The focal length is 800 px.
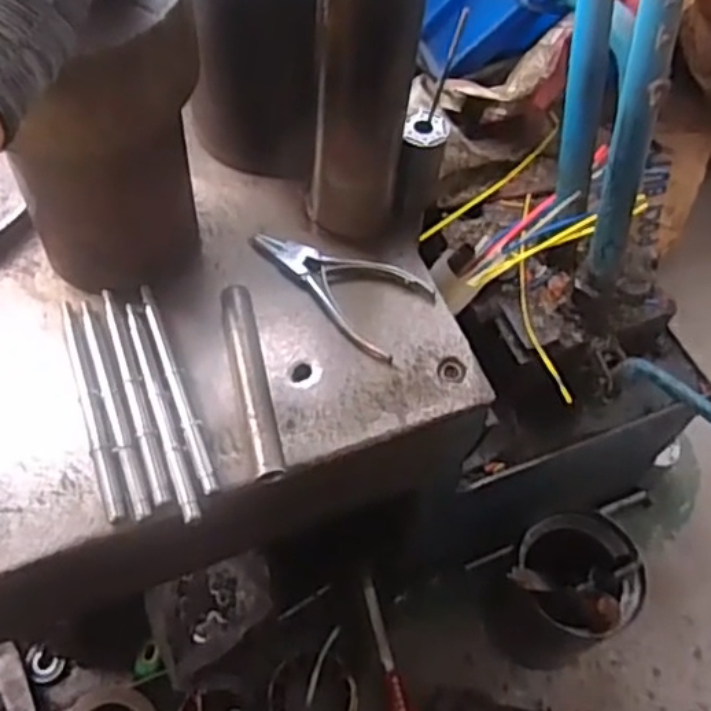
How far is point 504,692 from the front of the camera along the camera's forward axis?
2.855 ft

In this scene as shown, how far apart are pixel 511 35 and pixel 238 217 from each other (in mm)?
332

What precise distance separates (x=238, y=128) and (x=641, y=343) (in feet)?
1.40

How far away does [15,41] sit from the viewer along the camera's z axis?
1.063 feet

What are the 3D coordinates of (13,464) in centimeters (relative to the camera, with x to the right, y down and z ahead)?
(-21.6, 6.8, 50.7)

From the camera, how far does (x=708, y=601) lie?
937 millimetres

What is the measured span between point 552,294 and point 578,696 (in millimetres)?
452

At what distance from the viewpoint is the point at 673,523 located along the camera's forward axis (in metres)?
0.98

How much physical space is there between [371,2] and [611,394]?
395 millimetres

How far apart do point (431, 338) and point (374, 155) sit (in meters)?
0.13

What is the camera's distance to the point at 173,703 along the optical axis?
0.82 metres

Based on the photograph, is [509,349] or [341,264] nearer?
[341,264]

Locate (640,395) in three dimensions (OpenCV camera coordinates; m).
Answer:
(0.265, 0.036, 0.764)

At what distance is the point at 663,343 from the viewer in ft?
2.62

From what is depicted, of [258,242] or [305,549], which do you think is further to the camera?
[305,549]

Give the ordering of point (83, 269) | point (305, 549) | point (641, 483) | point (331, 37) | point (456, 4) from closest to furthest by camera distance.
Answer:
point (331, 37) → point (83, 269) → point (456, 4) → point (305, 549) → point (641, 483)

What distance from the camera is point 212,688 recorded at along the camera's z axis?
32.20 inches

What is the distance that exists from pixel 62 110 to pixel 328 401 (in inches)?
9.77

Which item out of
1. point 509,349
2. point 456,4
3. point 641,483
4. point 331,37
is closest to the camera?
point 331,37

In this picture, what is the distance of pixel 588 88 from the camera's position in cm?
58.2

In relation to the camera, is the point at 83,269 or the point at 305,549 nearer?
the point at 83,269

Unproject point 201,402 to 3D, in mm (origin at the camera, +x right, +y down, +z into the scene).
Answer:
(-103, 31, 536)

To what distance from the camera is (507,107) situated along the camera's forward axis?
0.74m
